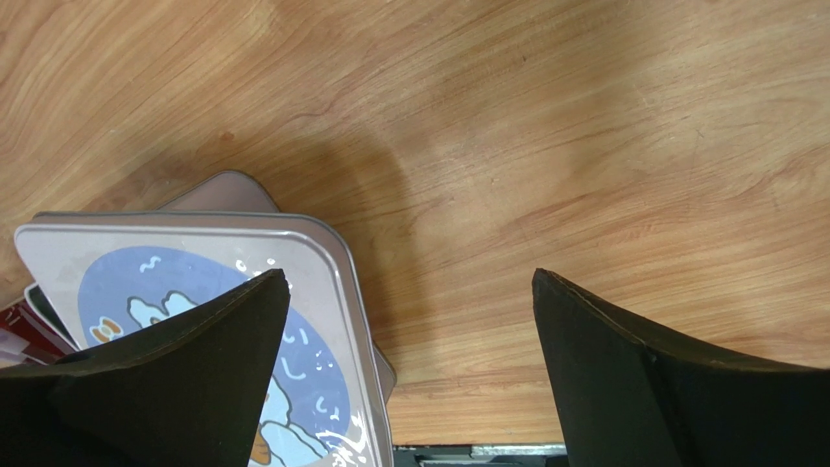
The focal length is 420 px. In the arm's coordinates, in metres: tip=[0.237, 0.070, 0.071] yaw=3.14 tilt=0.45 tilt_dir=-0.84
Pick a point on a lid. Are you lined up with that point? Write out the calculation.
Lid: at (176, 282)
Going straight down, the gripper lands at: (448, 204)
Gap right in the picture ≈ -0.114 m
Gap up in the picture ≈ -0.026 m
Picture right, in the arm's axes = (cos(yaw), sin(yaw)) = (cos(3.14), sin(3.14)) = (-1.000, 0.002)
Picture up, in the arm's axes = (-sin(yaw), cos(yaw)) = (-0.002, -1.000)
Move = gap right × picture right + gap up × picture up = -0.114 × (-1.000, 0.002) + (-0.026) × (-0.002, -1.000) = (0.114, 0.026) m
Target = tip + move = (0.237, 0.070) + (0.114, 0.026) = (0.351, 0.096) m
Length of the move = √(0.114² + 0.026²) = 0.117 m
Lined up (within 0.02 m)? 0.117 ≥ 0.02, so no
